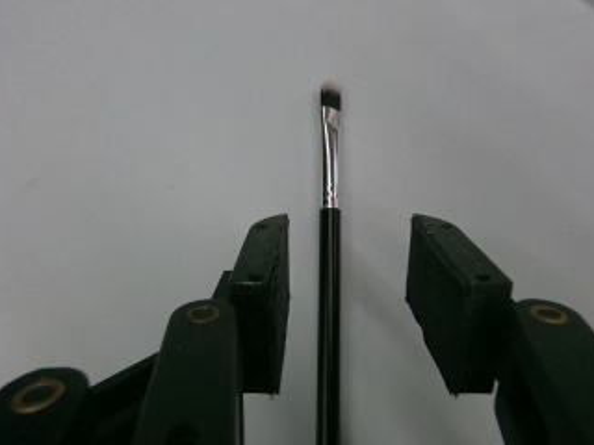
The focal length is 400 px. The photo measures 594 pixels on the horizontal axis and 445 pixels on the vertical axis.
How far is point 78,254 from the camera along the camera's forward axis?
0.482 ft

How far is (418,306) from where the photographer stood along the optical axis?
0.09 metres

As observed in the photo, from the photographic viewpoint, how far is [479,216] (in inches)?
5.68

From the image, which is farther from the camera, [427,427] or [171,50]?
[171,50]

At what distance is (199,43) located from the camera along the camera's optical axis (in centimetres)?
17.0

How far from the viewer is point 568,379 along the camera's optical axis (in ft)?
0.17

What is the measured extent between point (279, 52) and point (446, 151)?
79 mm

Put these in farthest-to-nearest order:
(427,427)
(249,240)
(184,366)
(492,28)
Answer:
1. (492,28)
2. (427,427)
3. (249,240)
4. (184,366)

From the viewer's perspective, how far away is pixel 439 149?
0.15 meters

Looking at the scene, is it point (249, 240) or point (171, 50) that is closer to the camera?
point (249, 240)

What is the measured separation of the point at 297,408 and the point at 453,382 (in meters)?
0.07

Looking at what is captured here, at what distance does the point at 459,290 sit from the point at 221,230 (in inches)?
3.71

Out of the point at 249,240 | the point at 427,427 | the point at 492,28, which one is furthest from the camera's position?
the point at 492,28

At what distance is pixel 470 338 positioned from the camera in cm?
7.1

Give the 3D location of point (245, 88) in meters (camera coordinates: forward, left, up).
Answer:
(0.163, 0.020, 0.054)

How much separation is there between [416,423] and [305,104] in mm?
121

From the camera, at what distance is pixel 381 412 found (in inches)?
5.04

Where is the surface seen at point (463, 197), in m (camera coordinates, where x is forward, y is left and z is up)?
(0.146, -0.062, 0.009)

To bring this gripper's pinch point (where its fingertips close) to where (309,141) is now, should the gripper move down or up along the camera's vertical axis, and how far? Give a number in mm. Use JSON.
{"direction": "up", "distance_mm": 37}

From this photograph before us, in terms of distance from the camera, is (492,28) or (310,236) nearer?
(310,236)

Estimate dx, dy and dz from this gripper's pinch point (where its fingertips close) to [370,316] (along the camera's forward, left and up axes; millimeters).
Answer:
(24, -11, -25)

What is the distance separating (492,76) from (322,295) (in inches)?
4.43

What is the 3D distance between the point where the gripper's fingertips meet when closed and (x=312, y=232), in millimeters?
35

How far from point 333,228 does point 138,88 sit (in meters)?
0.10

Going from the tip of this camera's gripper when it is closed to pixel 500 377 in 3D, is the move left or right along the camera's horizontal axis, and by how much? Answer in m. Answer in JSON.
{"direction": "right", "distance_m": 0.023}

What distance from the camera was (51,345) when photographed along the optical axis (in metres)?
0.14

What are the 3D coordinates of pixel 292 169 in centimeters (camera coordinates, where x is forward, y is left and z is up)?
(15.2, 0.2, 2.0)
